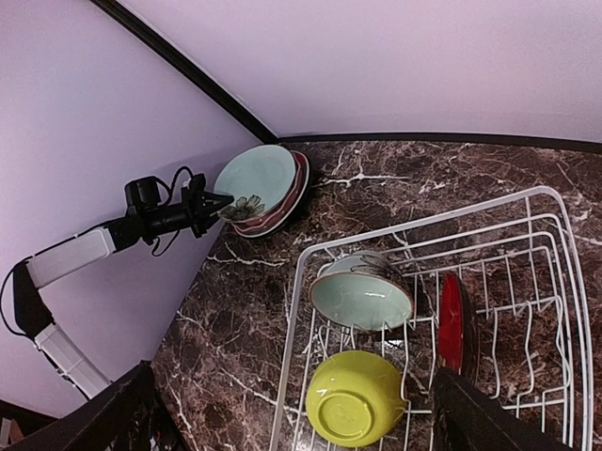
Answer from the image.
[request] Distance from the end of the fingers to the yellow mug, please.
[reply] 22.1 cm
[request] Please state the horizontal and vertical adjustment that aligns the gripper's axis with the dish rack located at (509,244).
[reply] right 26.9 cm and down 7.9 cm
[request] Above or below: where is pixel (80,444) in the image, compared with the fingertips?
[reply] below
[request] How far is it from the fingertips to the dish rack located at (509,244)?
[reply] 36.5 cm
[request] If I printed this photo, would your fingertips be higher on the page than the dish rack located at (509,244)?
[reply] no
